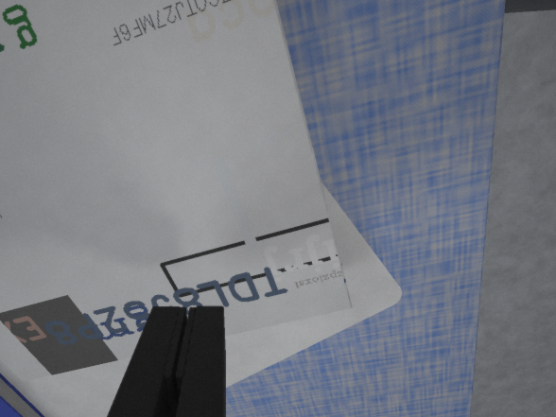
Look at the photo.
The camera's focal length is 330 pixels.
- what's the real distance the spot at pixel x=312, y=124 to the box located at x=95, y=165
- 8.5 cm
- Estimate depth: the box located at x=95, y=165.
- 11.0 cm
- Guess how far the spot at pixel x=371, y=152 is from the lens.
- 14.4 cm
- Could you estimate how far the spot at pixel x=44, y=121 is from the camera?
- 10.1 cm
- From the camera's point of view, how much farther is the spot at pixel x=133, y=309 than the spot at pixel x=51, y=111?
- 4.3 cm
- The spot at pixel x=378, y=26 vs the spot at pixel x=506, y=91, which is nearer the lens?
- the spot at pixel x=378, y=26
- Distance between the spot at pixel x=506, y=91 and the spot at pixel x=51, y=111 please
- 109.2 cm
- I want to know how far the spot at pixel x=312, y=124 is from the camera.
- 13.6 cm
